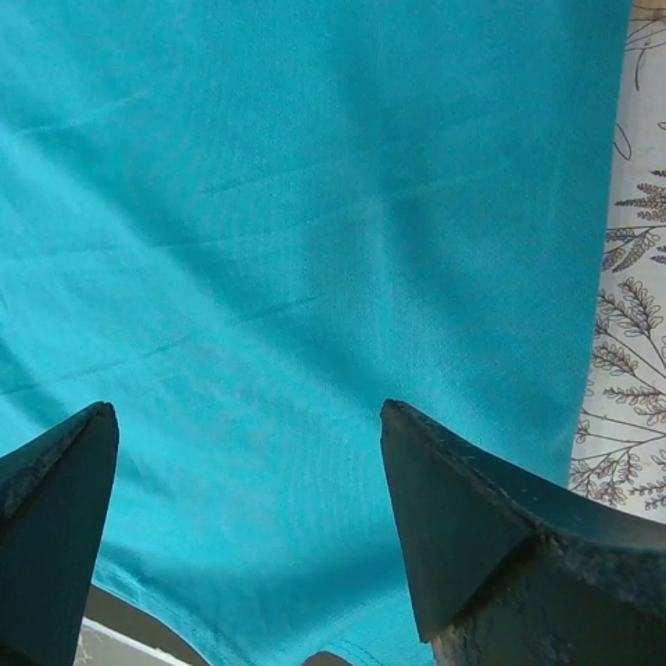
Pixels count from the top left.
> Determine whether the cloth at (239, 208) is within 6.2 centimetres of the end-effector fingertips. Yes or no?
No
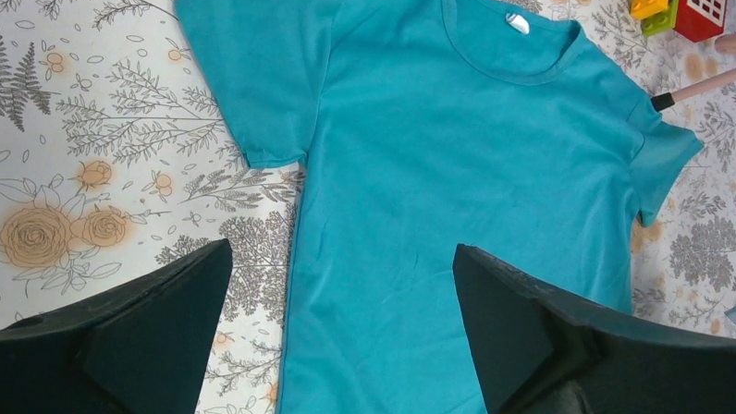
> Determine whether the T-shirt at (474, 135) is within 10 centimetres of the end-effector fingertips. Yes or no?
No
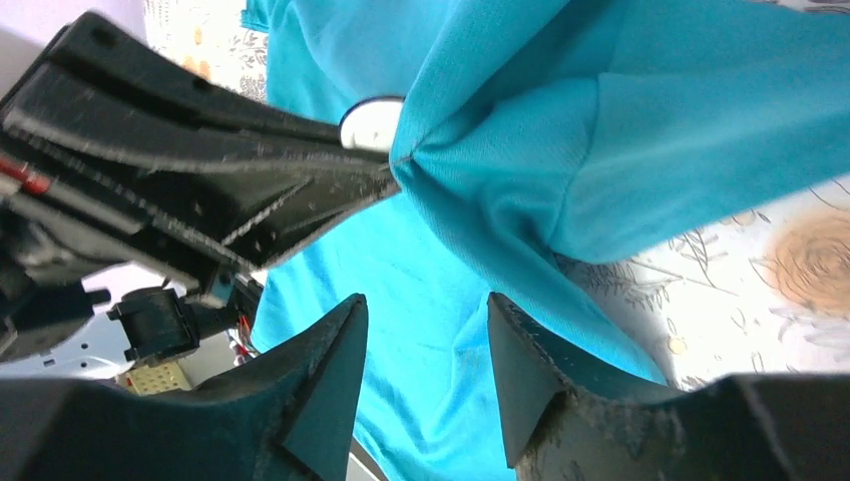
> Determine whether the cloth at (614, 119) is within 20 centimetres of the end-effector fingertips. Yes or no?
Yes
